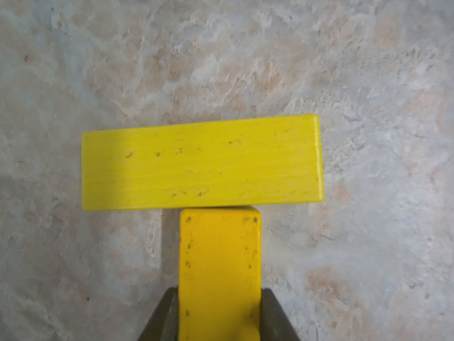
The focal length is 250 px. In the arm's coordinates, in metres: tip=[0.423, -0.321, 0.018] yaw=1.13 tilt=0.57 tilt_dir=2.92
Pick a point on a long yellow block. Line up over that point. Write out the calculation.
Long yellow block: at (202, 162)
Spot straight below the gripper: (222, 296)
Offset right in the picture ≈ -0.006 m
Offset up in the picture ≈ 0.047 m
Picture right, in the arm's axes = (cos(yaw), sin(yaw)) = (cos(1.13), sin(1.13)) = (0.427, 0.904)
Picture up, in the arm's axes = (-sin(yaw), cos(yaw)) = (-0.904, 0.427)
Move = offset right * picture right + offset up * picture up = -0.006 * (0.427, 0.904) + 0.047 * (-0.904, 0.427) = (-0.045, 0.015) m
Goal = tip + move = (0.423, -0.321) + (-0.045, 0.015) = (0.378, -0.306) m
Distance to move = sqrt((-0.045)^2 + 0.015^2) = 0.047 m
Already lined up (within 0.02 m)? 0.047 >= 0.02, so no
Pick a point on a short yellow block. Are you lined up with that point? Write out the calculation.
Short yellow block: at (219, 250)
Spot straight below the gripper: (222, 296)
Offset right in the picture ≈ 0.000 m
Offset up in the picture ≈ 0.020 m
Picture right, in the arm's axes = (cos(yaw), sin(yaw)) = (cos(1.13), sin(1.13)) = (0.427, 0.904)
Picture up, in the arm's axes = (-sin(yaw), cos(yaw)) = (-0.904, 0.427)
Move = offset right * picture right + offset up * picture up = 0.000 * (0.427, 0.904) + 0.020 * (-0.904, 0.427) = (-0.018, 0.009) m
Goal = tip + move = (0.423, -0.321) + (-0.018, 0.009) = (0.405, -0.312) m
Distance to move = sqrt((-0.018)^2 + 0.009^2) = 0.02012 m
Lined up (within 0.02 m)? 0.02012 >= 0.02, so no
